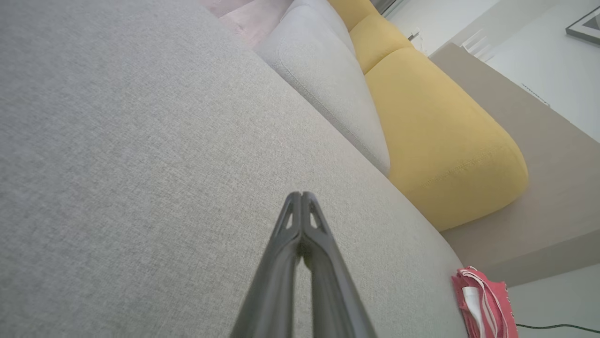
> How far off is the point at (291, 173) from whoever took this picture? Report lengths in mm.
I'd say 274 mm.
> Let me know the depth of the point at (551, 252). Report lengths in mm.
About 669 mm from the camera.
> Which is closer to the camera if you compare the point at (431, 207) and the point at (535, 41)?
Should be the point at (431, 207).
